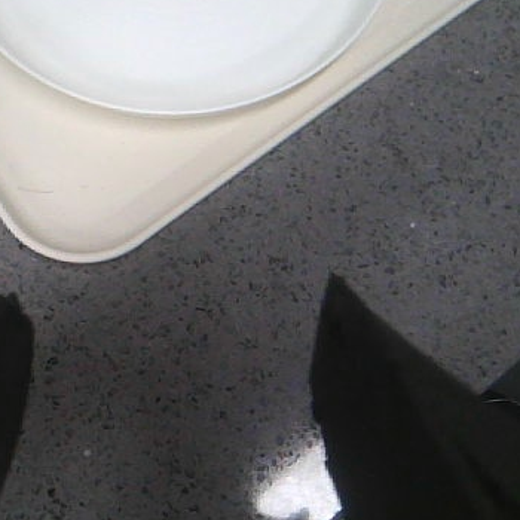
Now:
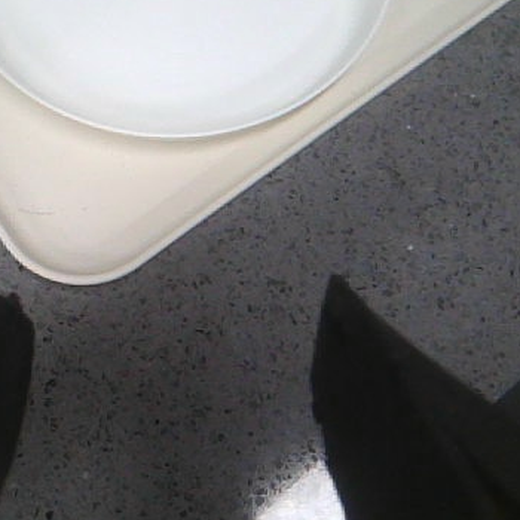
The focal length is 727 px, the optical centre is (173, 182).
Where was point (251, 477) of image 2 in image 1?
[253, 454]
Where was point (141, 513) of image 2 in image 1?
[143, 489]
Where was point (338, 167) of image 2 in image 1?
[340, 144]
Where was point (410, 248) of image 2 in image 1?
[413, 226]
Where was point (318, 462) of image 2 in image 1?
[320, 439]
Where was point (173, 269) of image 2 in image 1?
[173, 247]
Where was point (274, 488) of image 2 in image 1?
[275, 464]
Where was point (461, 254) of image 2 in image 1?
[464, 232]
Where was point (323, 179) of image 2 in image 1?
[325, 156]
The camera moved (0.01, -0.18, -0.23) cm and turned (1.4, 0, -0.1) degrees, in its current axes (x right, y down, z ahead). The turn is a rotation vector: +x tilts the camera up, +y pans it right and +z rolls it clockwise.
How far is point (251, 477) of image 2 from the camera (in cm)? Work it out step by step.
Same point in image 1: (253, 454)
Lens distortion: small
Without the rotation = (253, 454) rotated by (-1.4, 0, 0.1) degrees = (253, 475)
Disparity in x = 253 - 251 = 2 px, too small to triangulate
Depth ≈ 24.3 cm
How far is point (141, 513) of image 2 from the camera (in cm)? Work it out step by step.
Same point in image 1: (143, 489)
Lens distortion: small
Without the rotation = (143, 489) rotated by (-1.4, 0, 0.1) degrees = (142, 510)
Disparity in y = 510 - 513 = -3 px, too small to triangulate
Depth ≈ 23.9 cm
